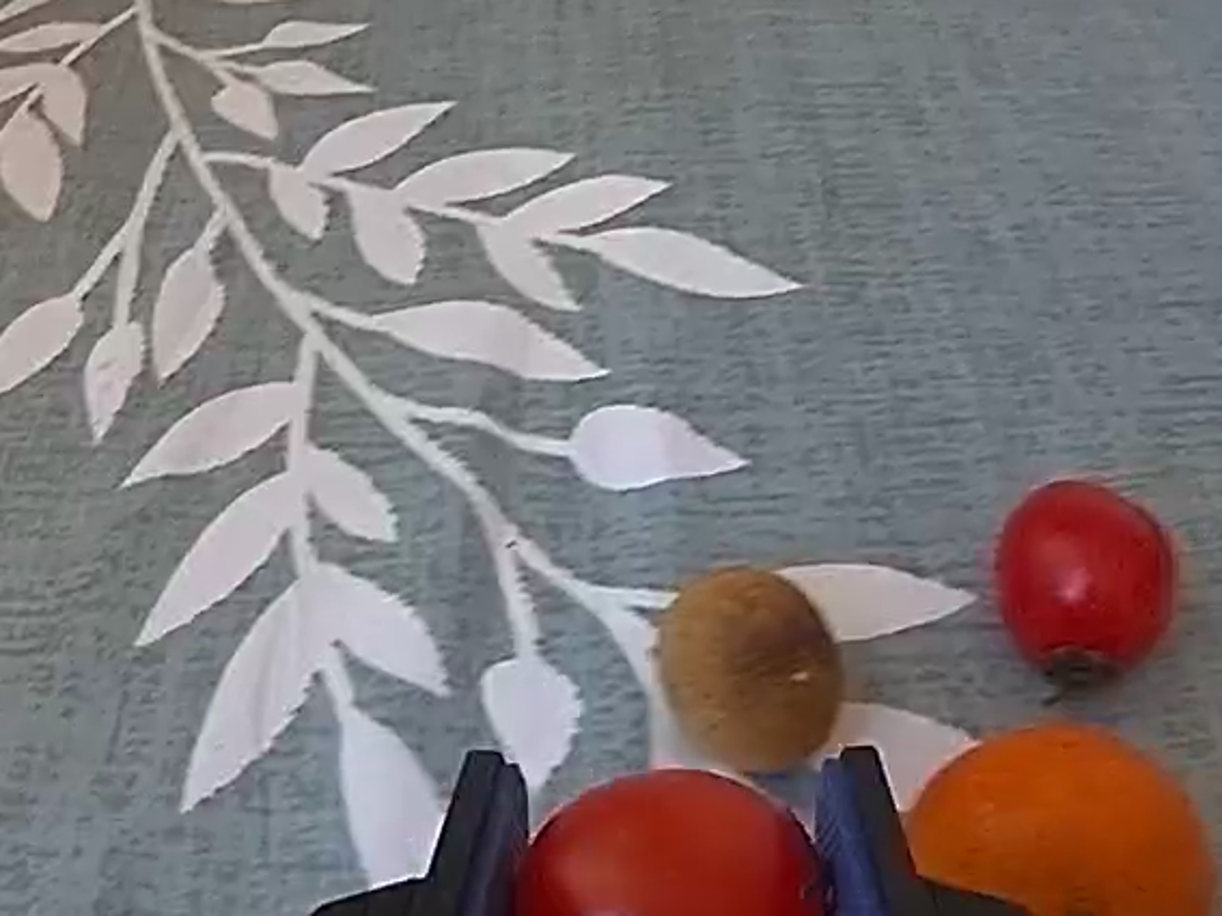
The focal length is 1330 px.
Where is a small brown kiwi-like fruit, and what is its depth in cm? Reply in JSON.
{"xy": [748, 658], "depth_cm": 17.0}
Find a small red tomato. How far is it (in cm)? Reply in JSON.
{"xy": [1085, 559], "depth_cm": 17.9}
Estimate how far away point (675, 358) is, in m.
0.239
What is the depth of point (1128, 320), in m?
0.250
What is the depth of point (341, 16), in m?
0.328
